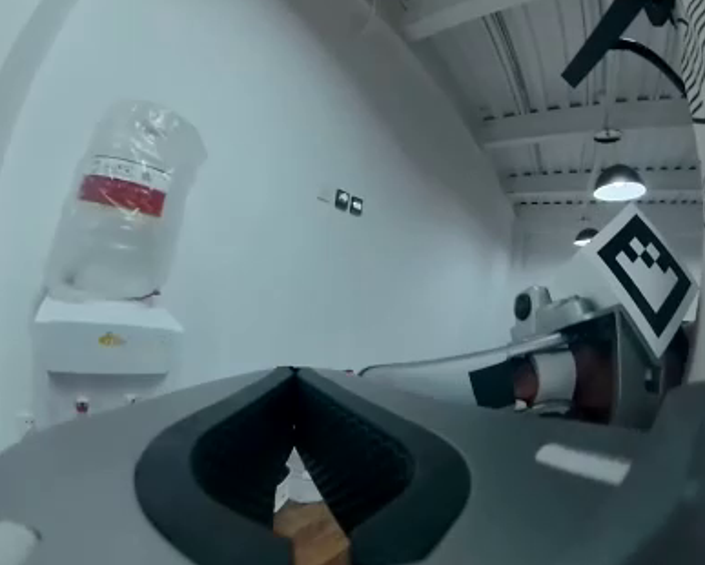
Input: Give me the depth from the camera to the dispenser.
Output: Approximately 0.38 m.
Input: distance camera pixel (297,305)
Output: Approximately 1.17 m.
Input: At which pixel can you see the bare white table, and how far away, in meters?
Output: Bare white table not found.
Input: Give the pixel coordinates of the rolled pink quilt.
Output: No rolled pink quilt visible.
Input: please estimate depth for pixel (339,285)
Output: Approximately 1.36 m.
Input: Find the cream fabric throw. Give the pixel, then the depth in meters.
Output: Cream fabric throw not visible.
